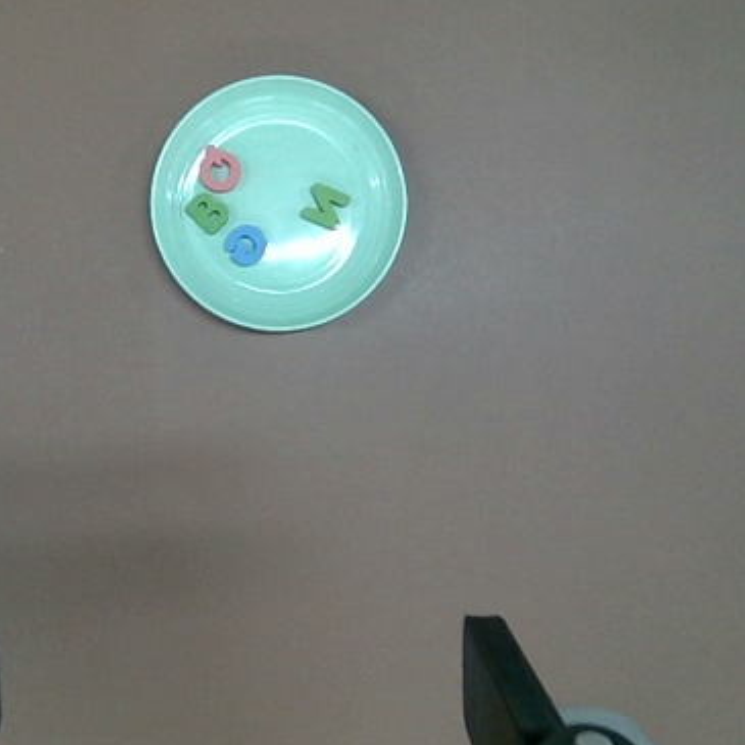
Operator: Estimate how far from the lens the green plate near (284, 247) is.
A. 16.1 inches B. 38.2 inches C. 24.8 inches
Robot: C
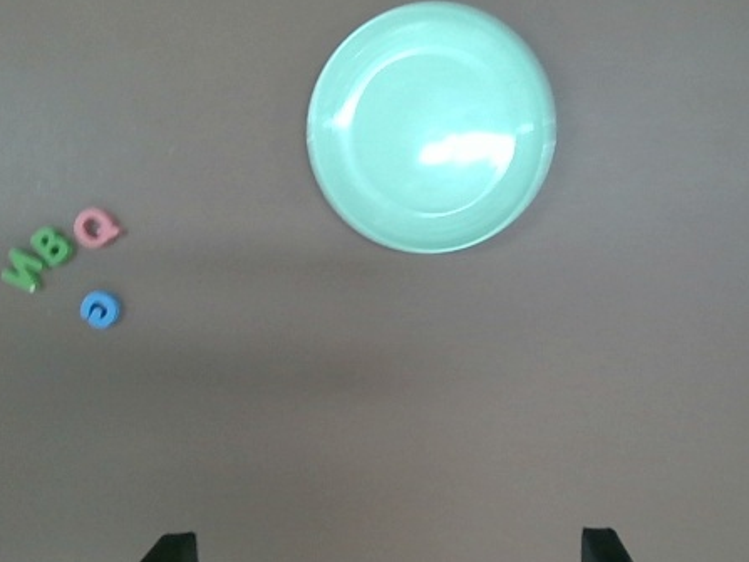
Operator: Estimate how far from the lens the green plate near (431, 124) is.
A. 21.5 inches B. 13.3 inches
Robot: A
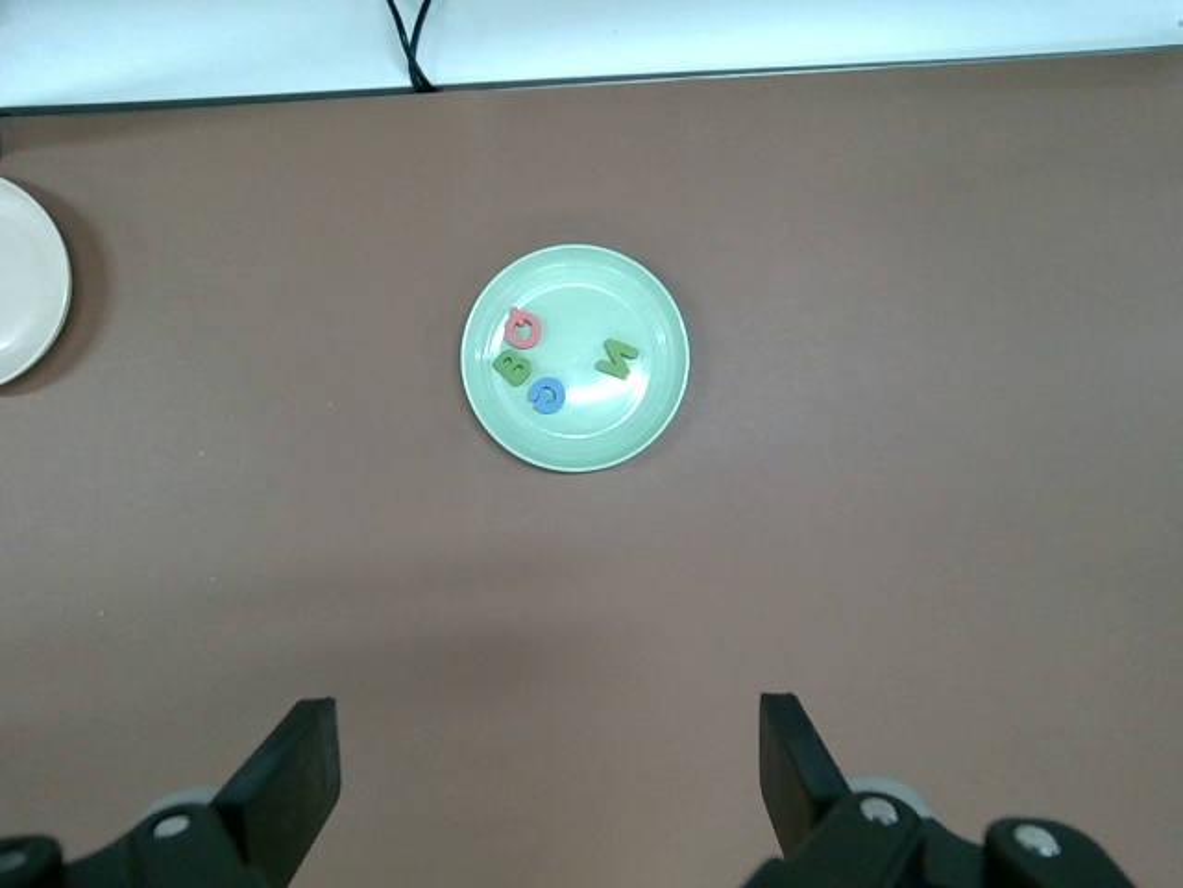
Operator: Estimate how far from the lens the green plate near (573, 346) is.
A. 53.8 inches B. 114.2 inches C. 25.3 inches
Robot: C
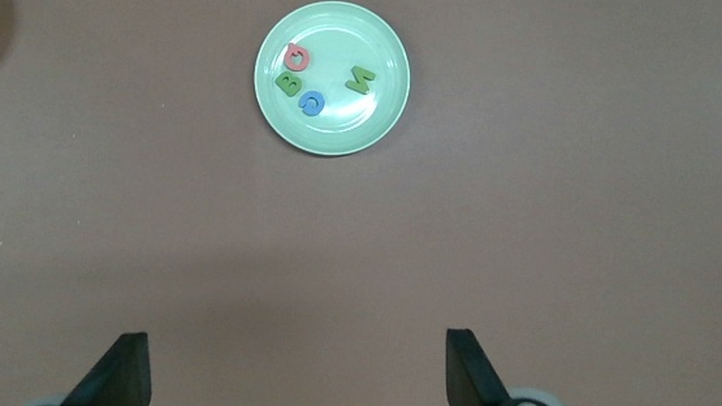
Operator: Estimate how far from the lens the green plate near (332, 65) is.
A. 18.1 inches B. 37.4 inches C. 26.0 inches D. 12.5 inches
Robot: C
